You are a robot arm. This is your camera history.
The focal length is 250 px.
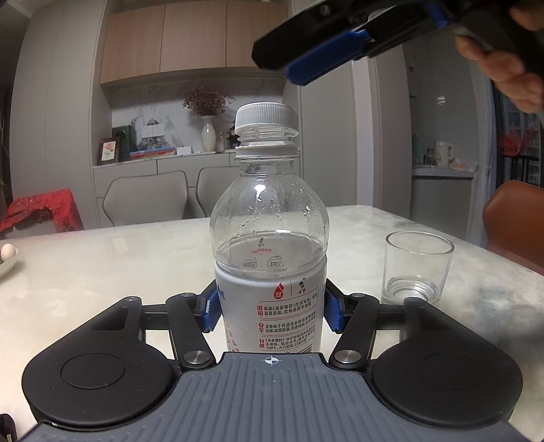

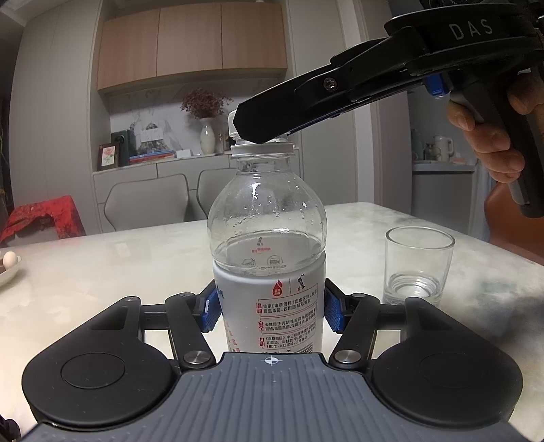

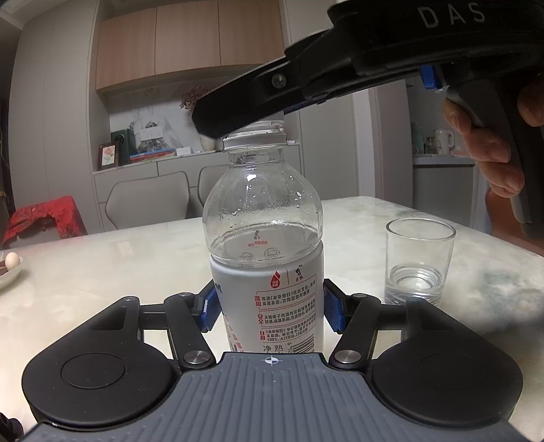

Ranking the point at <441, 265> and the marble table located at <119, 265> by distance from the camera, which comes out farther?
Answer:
the marble table located at <119, 265>
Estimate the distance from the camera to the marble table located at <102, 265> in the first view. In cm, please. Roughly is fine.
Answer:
~39 cm
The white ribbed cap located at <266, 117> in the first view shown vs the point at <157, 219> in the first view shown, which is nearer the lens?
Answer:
the white ribbed cap located at <266, 117> in the first view shown
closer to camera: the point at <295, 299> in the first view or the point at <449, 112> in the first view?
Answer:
the point at <295, 299> in the first view
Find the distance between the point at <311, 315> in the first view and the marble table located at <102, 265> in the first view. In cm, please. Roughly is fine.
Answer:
~43 cm
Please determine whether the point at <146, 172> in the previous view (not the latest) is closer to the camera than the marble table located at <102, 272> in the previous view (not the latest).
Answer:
no
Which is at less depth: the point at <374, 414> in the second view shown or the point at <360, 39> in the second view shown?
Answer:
the point at <374, 414> in the second view shown
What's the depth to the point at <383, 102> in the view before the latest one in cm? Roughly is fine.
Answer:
~125 cm
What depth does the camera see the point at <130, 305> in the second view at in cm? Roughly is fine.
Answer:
~8 cm
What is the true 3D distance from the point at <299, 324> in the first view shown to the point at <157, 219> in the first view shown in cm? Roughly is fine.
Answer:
~117 cm
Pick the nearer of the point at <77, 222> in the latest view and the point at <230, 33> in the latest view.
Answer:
the point at <77, 222> in the latest view
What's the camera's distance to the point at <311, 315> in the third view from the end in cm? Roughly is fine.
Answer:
~11 cm
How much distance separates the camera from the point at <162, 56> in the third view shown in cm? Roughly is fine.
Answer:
~120 cm
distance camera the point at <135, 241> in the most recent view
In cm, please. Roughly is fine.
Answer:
~55 cm
